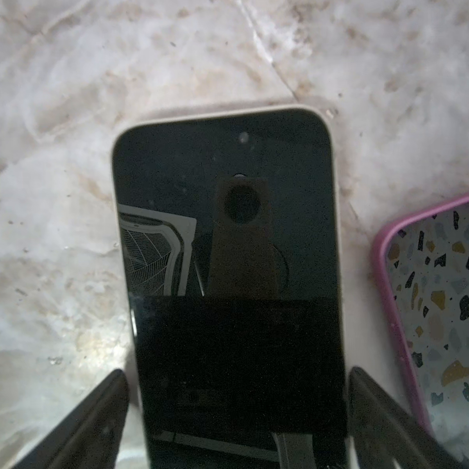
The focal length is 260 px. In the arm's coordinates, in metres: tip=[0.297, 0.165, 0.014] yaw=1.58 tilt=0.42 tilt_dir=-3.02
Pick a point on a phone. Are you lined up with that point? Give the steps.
Phone: at (226, 181)
Where the gripper would land: (235, 382)
Error right in the picture ≈ -0.003 m
Error up in the picture ≈ 0.066 m
Picture right, in the arm's axes = (cos(yaw), sin(yaw)) = (cos(1.58), sin(1.58)) = (-0.009, 1.000)
Picture up, in the arm's axes = (-sin(yaw), cos(yaw)) = (-1.000, -0.009)
Move = error right × picture right + error up × picture up = -0.003 × (-0.009, 1.000) + 0.066 × (-1.000, -0.009) = (-0.066, -0.004) m
New position = tip + move = (0.297, 0.165) + (-0.066, -0.004) = (0.231, 0.161) m
Distance to move = √((-0.066)² + (-0.004)²) = 0.066 m
Lined up (within 0.02 m)? 0.066 ≥ 0.02, so no
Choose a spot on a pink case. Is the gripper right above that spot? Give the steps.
Pink case: at (392, 227)
Where the gripper would land: (235, 382)
Error right in the picture ≈ 0.050 m
Error up in the picture ≈ 0.053 m
Picture right, in the arm's axes = (cos(yaw), sin(yaw)) = (cos(1.58), sin(1.58)) = (-0.009, 1.000)
Picture up, in the arm's axes = (-sin(yaw), cos(yaw)) = (-1.000, -0.009)
Move = error right × picture right + error up × picture up = 0.050 × (-0.009, 1.000) + 0.053 × (-1.000, -0.009) = (-0.053, 0.050) m
New position = tip + move = (0.297, 0.165) + (-0.053, 0.050) = (0.244, 0.215) m
Distance to move = √((-0.053)² + 0.050²) = 0.073 m
Lined up (within 0.02 m)? 0.073 ≥ 0.02, so no
